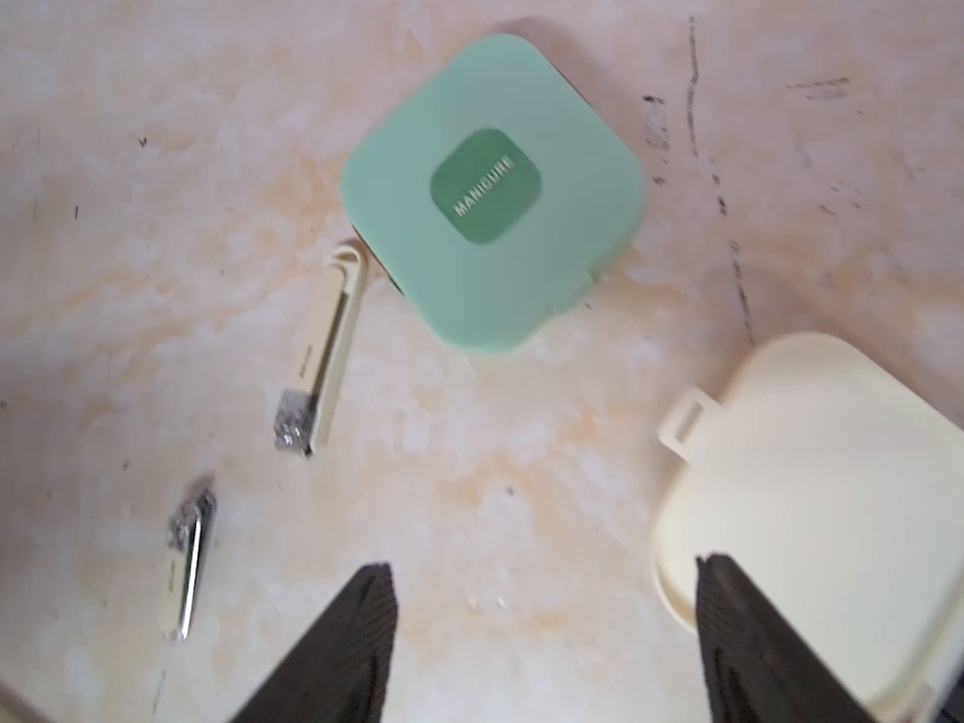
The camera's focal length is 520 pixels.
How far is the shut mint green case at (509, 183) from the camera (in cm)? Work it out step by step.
True size ≈ 10.9 cm
Edge pixels: (397, 284), (592, 110)
Apparent size = sqrt((592 - 397)^2 + (284 - 110)^2) = 261 px
Distance from the camera = focal length * true size / apparent size = 520 * 10.9 / 261 = 21.7 cm
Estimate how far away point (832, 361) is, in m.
0.21
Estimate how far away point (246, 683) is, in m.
0.22
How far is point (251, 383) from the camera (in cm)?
24.6
